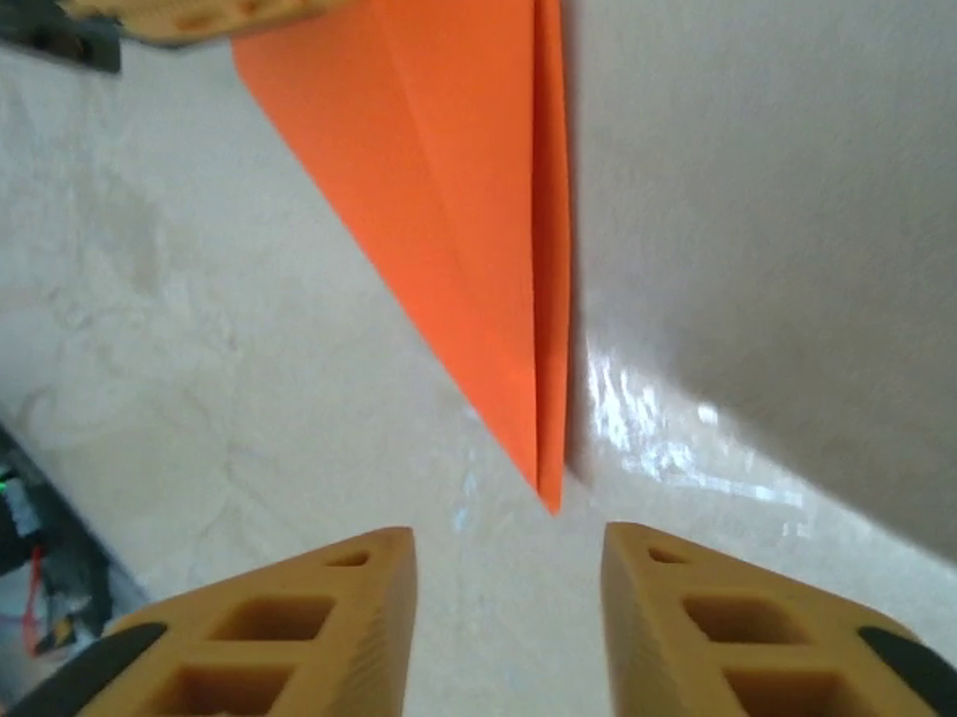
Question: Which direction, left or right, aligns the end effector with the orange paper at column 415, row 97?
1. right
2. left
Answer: 2

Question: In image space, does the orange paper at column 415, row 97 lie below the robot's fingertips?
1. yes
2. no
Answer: 2

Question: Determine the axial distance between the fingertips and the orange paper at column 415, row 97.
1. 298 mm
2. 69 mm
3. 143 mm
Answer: 2

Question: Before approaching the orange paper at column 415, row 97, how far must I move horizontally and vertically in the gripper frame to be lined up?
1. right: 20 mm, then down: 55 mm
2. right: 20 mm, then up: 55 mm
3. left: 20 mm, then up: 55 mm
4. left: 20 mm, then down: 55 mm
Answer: 3

